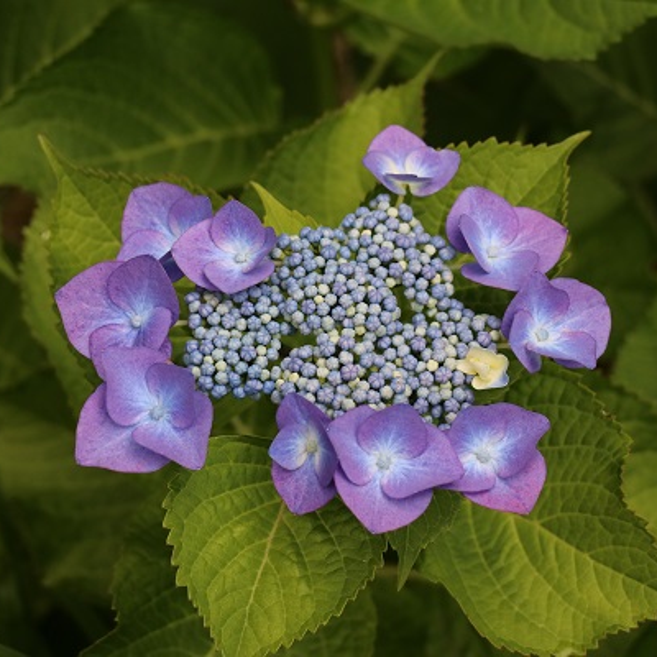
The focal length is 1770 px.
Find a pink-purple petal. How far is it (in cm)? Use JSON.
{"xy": [380, 505], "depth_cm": 46.6}
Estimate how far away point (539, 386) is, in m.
0.533
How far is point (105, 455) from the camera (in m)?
0.475
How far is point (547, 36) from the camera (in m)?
0.615
